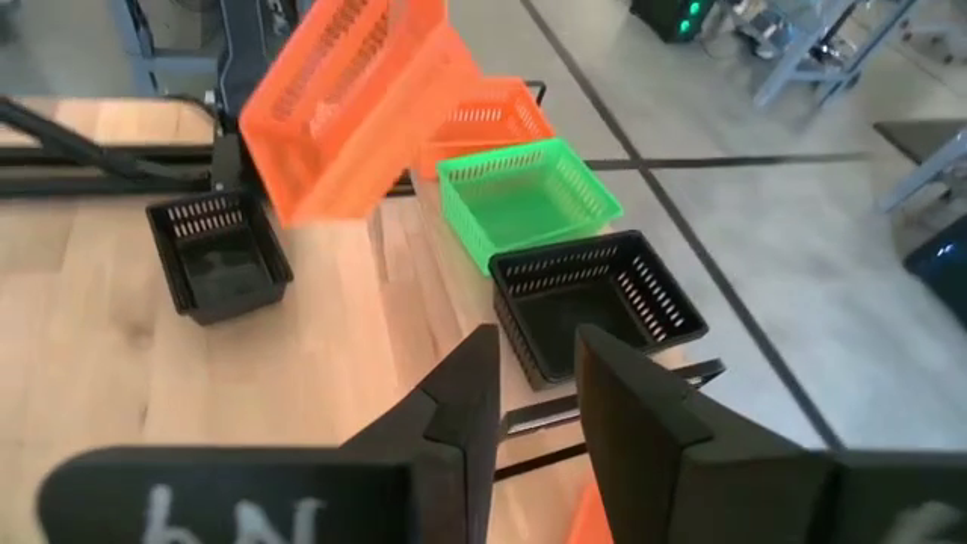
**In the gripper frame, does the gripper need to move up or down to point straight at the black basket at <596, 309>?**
Down

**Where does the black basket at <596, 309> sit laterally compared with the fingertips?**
Right by 0.10 m

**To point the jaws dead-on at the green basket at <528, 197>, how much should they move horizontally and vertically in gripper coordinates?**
Right by 0.04 m and down by 0.06 m

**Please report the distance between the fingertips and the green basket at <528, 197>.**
~0.44 m

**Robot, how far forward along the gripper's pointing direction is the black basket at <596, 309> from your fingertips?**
~0.32 m

